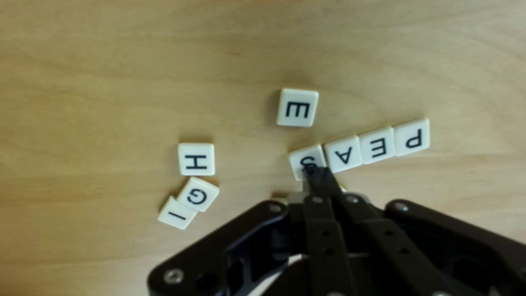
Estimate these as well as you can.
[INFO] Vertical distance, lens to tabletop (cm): 14
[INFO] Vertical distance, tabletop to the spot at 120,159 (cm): 0
